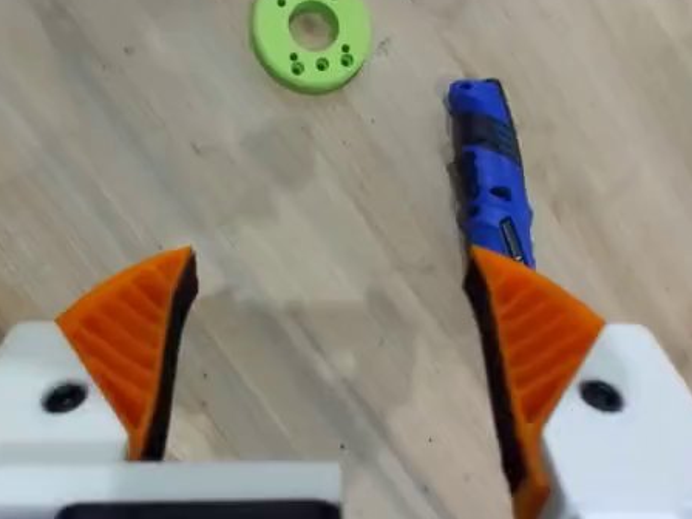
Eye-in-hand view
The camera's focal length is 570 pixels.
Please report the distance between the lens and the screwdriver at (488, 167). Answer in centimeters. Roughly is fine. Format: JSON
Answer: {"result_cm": 42}
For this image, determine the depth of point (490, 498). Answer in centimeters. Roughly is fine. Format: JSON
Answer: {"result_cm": 45}
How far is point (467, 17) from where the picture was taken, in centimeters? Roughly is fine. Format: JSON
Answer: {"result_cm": 45}
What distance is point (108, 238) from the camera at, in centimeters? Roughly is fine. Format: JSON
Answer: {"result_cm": 39}
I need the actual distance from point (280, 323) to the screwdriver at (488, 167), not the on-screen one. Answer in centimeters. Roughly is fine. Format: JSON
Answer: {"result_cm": 19}
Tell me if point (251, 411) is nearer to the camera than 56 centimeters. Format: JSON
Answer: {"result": true}
